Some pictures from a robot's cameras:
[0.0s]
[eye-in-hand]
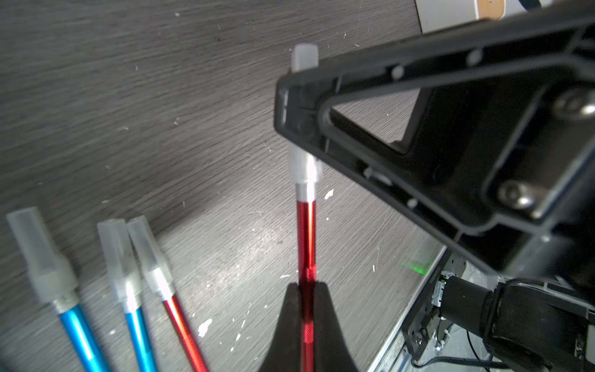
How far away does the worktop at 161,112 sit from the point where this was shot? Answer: 12.1 cm
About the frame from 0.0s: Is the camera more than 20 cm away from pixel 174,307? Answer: no
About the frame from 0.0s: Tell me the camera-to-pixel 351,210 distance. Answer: 22.1 cm
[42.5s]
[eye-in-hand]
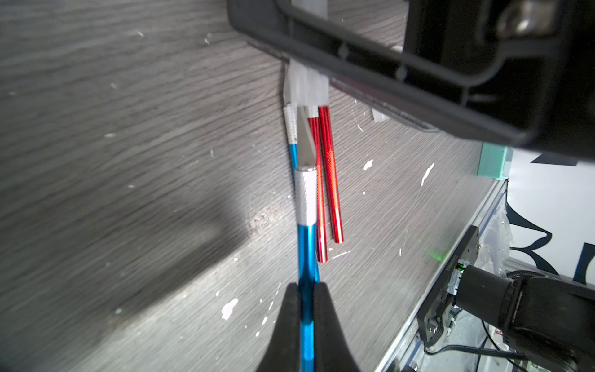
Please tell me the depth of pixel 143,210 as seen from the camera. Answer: 8.7 cm
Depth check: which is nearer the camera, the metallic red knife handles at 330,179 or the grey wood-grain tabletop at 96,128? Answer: the grey wood-grain tabletop
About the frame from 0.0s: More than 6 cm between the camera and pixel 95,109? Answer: yes
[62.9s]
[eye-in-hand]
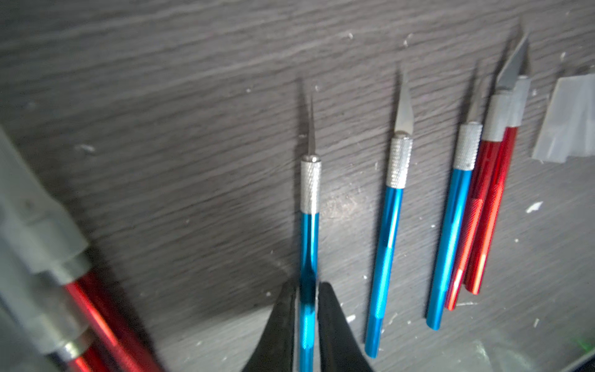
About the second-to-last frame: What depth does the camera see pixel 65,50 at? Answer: 6.8 cm
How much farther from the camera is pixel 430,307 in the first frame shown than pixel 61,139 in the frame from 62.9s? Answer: 26.0 cm
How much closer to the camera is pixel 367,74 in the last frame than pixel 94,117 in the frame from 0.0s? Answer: 2.6 cm
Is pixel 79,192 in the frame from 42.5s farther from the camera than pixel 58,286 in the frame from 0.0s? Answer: no
